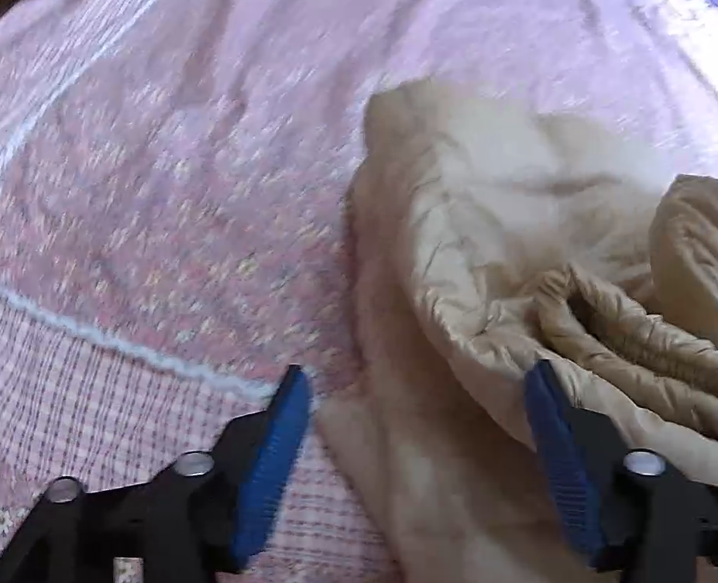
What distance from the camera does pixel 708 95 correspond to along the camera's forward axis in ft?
1.777

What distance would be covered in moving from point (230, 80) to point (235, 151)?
0.092 meters

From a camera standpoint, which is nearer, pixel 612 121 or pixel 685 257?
pixel 685 257

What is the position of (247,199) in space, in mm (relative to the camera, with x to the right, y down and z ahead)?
(-73, -58, 296)

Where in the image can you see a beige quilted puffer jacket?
(502, 245)

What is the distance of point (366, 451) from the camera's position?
21.1 cm

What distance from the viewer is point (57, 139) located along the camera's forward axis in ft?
0.961

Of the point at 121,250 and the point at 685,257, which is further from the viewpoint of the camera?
the point at 121,250

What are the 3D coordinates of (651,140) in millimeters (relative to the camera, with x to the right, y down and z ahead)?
(315, -162, 423)

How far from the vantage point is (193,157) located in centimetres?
30.8

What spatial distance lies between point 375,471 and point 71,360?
16.6 cm

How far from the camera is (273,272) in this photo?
269mm

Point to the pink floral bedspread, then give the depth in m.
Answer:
(154, 112), 0.325 m

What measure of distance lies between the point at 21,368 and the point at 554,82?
53.5cm

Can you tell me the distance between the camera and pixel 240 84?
361 mm

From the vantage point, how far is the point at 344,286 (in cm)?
27.1

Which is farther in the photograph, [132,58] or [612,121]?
[612,121]

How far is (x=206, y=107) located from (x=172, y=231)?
0.410 feet

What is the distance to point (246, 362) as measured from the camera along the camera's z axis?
0.777ft
